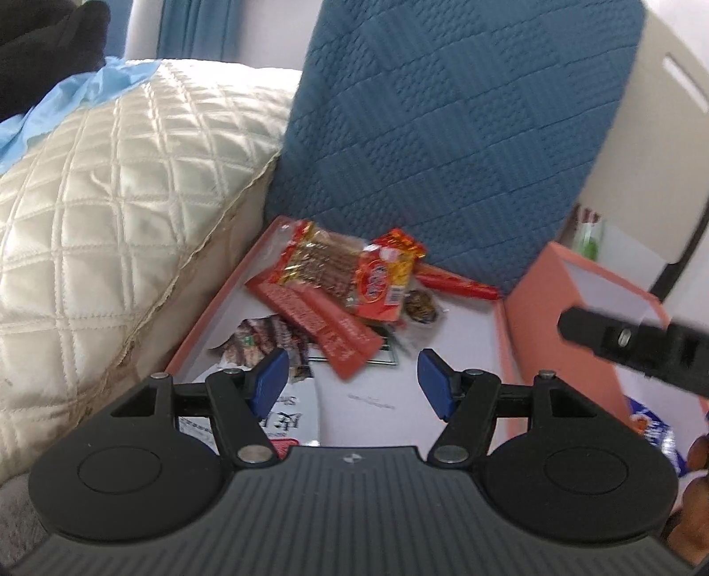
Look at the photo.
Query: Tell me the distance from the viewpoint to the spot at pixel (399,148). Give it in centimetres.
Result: Around 31.5 centimetres.
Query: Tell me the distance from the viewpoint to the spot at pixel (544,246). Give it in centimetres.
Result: Around 34.4 centimetres.
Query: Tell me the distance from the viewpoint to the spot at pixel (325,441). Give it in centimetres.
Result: Around 22.6 centimetres.
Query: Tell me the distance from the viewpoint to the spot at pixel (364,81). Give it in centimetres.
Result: Around 27.6 centimetres.
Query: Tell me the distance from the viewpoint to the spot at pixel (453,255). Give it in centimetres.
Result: Around 37.8 centimetres.
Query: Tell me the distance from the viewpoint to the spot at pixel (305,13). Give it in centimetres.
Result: Around 145.7 centimetres.
